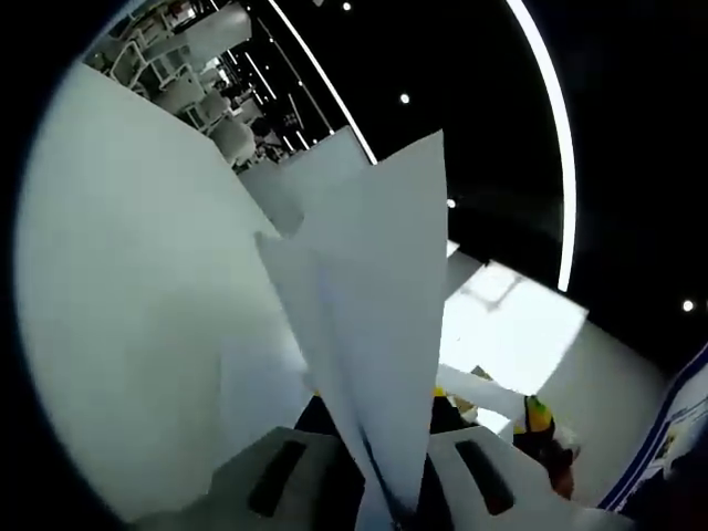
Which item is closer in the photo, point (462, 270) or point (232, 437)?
point (232, 437)

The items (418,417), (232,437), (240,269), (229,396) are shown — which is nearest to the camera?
(418,417)

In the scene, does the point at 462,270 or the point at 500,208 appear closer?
the point at 500,208

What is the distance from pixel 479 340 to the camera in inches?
101.14

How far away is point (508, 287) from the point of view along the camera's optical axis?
9.492 ft

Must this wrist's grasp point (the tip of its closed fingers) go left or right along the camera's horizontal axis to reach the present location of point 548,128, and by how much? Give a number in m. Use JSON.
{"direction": "right", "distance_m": 1.659}

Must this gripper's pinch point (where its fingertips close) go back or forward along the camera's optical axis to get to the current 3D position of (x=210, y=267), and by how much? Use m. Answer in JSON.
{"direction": "forward", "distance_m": 0.082}

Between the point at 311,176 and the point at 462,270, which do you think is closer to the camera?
the point at 311,176

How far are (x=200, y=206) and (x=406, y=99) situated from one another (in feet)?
9.27

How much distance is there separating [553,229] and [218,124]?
12.060ft

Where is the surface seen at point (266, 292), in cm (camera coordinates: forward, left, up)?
(32.5, 16.6, -3.9)

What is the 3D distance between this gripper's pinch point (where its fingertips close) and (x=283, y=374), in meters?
0.13

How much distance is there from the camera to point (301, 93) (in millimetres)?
4337

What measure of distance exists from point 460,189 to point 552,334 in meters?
2.39

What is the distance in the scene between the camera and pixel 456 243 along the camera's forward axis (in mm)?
4105

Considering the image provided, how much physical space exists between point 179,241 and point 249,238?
274mm

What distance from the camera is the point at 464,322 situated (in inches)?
112.13

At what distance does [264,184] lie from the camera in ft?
3.15

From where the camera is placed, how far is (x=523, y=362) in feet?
6.83

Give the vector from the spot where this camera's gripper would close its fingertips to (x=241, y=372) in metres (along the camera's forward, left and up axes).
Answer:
(0.022, 0.102, -0.032)

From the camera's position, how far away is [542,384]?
1.79m

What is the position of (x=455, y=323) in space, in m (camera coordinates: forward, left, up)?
(2.901, -1.054, -0.750)

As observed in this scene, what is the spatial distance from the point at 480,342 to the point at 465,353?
0.23m

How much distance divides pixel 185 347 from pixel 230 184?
24.95 inches

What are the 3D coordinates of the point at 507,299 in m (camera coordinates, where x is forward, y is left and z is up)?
(2.771, -1.773, -0.437)

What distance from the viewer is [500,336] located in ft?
8.06

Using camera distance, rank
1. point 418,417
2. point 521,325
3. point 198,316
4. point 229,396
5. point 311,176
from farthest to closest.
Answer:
point 521,325 > point 311,176 > point 198,316 > point 229,396 > point 418,417
